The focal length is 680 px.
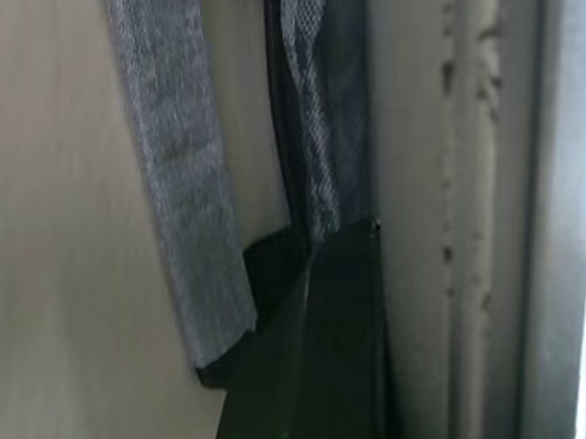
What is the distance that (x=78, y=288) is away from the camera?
9.6cm

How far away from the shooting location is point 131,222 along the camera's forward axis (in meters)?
0.100

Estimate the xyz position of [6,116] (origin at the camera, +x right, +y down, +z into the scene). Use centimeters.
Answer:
(-3.4, -1.3, 8.6)

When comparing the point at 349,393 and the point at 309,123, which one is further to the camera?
the point at 309,123

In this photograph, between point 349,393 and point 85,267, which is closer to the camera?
point 349,393

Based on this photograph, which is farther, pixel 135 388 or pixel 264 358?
pixel 135 388

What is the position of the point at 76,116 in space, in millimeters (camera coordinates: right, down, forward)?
(-28, -14, 92)

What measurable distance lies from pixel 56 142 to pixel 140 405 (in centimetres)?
4.1

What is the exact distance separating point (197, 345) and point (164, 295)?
1.1 centimetres

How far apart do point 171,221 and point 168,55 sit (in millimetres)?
24

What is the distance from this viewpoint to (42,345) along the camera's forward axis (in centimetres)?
9.3

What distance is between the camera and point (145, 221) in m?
0.102

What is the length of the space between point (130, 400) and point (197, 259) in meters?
0.023

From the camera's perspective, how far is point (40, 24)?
8.7 cm

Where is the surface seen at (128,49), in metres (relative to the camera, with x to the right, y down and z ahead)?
(-0.022, -0.023, 0.095)

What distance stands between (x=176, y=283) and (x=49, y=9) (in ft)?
0.140

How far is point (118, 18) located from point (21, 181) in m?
0.025

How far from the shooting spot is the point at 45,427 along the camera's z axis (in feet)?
0.310

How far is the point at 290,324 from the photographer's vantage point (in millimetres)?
70

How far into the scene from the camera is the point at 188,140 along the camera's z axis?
102 mm

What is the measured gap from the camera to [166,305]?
0.107 meters
